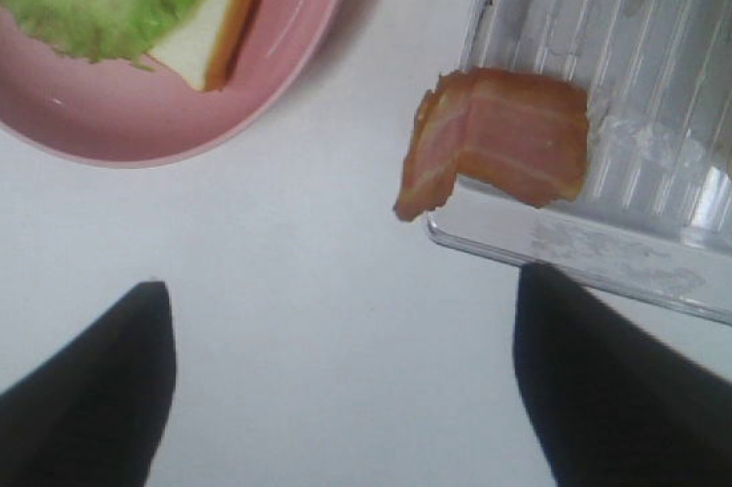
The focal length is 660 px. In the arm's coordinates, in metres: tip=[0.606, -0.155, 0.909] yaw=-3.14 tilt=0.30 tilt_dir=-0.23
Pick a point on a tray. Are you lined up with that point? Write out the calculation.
Tray: at (638, 11)
Going straight down, the gripper lands at: (399, 187)
Error right in the picture ~ 0.070 m
Error up in the picture ~ 0.043 m
Picture right, in the arm's axes = (cos(yaw), sin(yaw)) = (cos(-3.14), sin(-3.14)) = (-1.000, -0.002)
Picture up, in the arm's axes = (-sin(yaw), cos(yaw)) = (0.002, -1.000)
Move = error right * picture right + error up * picture up = 0.070 * (-1.000, -0.002) + 0.043 * (0.002, -1.000) = (-0.070, -0.043) m
Target = tip + move = (0.606, -0.155) + (-0.070, -0.043) = (0.536, -0.198) m
Length of the move = sqrt((-0.070)**2 + (-0.043)**2) = 0.082 m
Lined up (within 0.02 m)? 0.082 >= 0.02, so no
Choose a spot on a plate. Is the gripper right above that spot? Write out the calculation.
Plate: at (111, 112)
Going straight down, the gripper lands at: (399, 187)
Error right in the picture ~ -0.142 m
Error up in the picture ~ -0.008 m (measured parallel to the ground, though from here the point appears above the landing spot)
Picture right, in the arm's axes = (cos(yaw), sin(yaw)) = (cos(-3.14), sin(-3.14)) = (-1.000, -0.002)
Picture up, in the arm's axes = (-sin(yaw), cos(yaw)) = (0.002, -1.000)
Move = error right * picture right + error up * picture up = -0.142 * (-1.000, -0.002) + (-0.008) * (0.002, -1.000) = (0.142, 0.008) m
Target = tip + move = (0.606, -0.155) + (0.142, 0.008) = (0.748, -0.147) m
Length of the move = sqrt(0.142**2 + 0.008**2) = 0.142 m
Lined up (within 0.02 m)? 0.142 >= 0.02, so no
